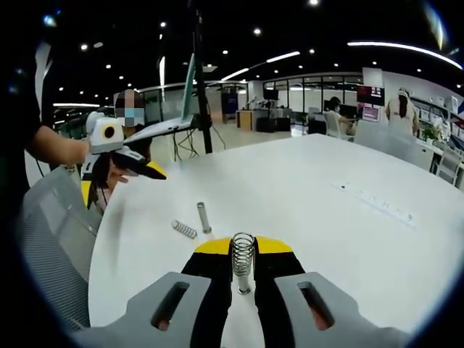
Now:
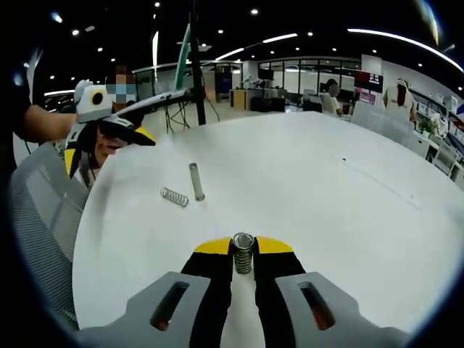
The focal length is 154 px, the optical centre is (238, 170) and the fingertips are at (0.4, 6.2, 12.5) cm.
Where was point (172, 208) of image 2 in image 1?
[182, 239]
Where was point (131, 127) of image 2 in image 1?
[143, 161]
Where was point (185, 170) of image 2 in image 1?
[194, 206]
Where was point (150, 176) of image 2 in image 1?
[161, 207]
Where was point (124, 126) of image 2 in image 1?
[136, 159]
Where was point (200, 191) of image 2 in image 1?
[207, 224]
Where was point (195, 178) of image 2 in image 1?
[202, 214]
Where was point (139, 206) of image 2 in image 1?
[151, 235]
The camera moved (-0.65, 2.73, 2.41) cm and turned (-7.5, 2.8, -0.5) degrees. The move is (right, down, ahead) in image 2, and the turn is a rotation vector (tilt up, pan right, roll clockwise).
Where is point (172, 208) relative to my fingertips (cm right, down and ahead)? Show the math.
Match in image 1: (182, 239)
Lens distortion: too large to triangulate
Estimated depth ≈ 20.8 cm
Right of the camera ≈ -9.6 cm
Down from the camera ≈ 5.5 cm
From the fingertips = (right, down, depth) − fingertips = (-9.6, 5.5, 20.8) − (0.4, 6.2, 12.5) = (-10.0, -0.7, 8.3) cm
Between the fingers? no
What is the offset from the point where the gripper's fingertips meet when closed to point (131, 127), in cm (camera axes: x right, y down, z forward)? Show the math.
Match in image 1: (143, 161)
Lens distortion: too large to triangulate
Estimated depth ≈ 21.7 cm
Right of the camera ≈ -18.8 cm
Down from the camera ≈ -7.5 cm
From the fingertips = (right, down, depth) − fingertips = (-18.8, -7.5, 21.7) − (0.4, 6.2, 12.5) = (-19.2, -13.7, 9.2) cm
Between the fingers? no
